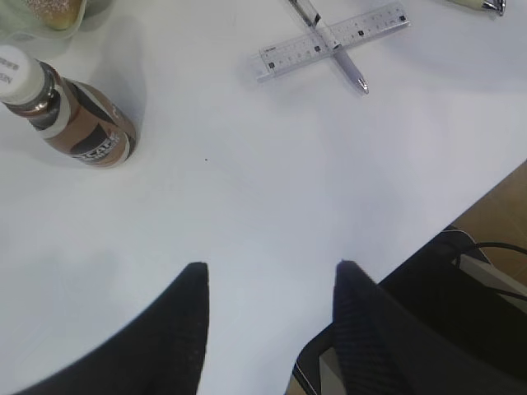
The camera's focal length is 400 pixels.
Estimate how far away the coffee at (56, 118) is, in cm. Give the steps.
True span ~ 4.9 cm
Edges: (44, 141), (76, 80)
Span in pixels = sqrt((76 - 44)**2 + (141 - 80)**2) = 69 px
Depth = focal length * true span / span in pixels = 400 * 4.9 / 69 = 28.4 cm
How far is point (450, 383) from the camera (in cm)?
6.3
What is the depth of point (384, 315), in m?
0.087
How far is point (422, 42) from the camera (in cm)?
41.5
